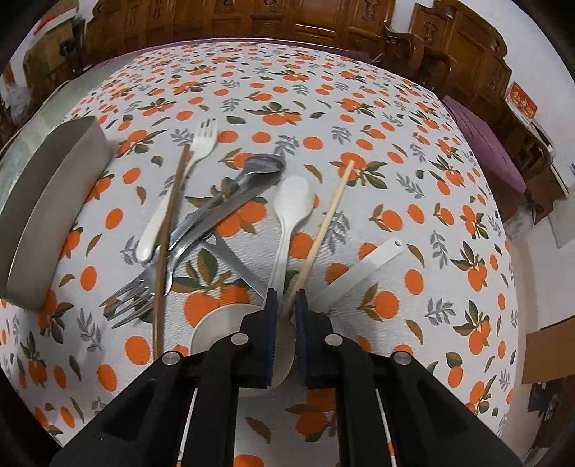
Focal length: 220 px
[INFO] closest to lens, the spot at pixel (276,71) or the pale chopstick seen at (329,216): The pale chopstick seen at (329,216).
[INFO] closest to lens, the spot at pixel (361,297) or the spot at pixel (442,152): The spot at pixel (361,297).
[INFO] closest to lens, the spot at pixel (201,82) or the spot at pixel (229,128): The spot at pixel (229,128).
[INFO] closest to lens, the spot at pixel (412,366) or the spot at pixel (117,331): The spot at pixel (412,366).
